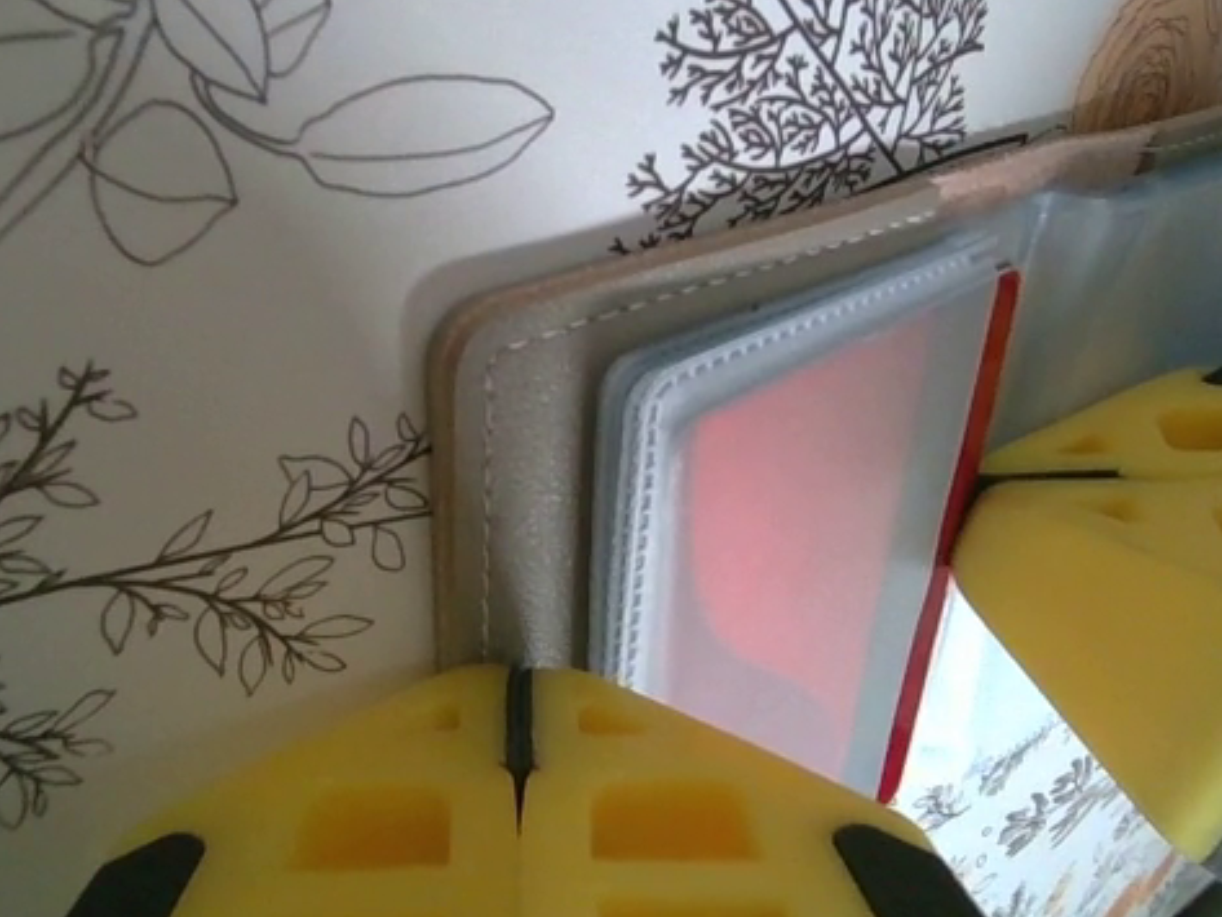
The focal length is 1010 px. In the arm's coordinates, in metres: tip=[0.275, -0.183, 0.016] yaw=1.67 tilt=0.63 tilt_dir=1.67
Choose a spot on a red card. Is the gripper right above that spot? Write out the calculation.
Red card: at (799, 504)
Where the gripper would land: (486, 687)
Error right in the image ~ 0.032 m
Error up in the image ~ 0.013 m
Image right, in the arm's axes = (cos(yaw), sin(yaw)) = (cos(1.67), sin(1.67)) = (-0.099, 0.995)
Image up, in the arm's axes = (-sin(yaw), cos(yaw)) = (-0.995, -0.099)
Move = error right * image right + error up * image up = 0.032 * (-0.099, 0.995) + 0.013 * (-0.995, -0.099) = (-0.016, 0.031) m
Target = tip + move = (0.275, -0.183) + (-0.016, 0.031) = (0.259, -0.152) m
Distance to move = sqrt((-0.016)**2 + 0.031**2) = 0.035 m
Lined up (within 0.02 m)? 0.035 >= 0.02, so no
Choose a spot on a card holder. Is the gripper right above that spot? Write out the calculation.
Card holder: at (528, 479)
Where the gripper would land: (486, 687)
Error right in the image ~ 0.003 m
Error up in the image ~ 0.026 m
Image right, in the arm's axes = (cos(yaw), sin(yaw)) = (cos(1.67), sin(1.67)) = (-0.099, 0.995)
Image up, in the arm's axes = (-sin(yaw), cos(yaw)) = (-0.995, -0.099)
Move = error right * image right + error up * image up = 0.003 * (-0.099, 0.995) + 0.026 * (-0.995, -0.099) = (-0.026, 0.000) m
Target = tip + move = (0.275, -0.183) + (-0.026, 0.000) = (0.249, -0.183) m
Distance to move = sqrt((-0.026)**2 + 0.000**2) = 0.026 m
Lined up (within 0.02 m)? 0.026 >= 0.02, so no
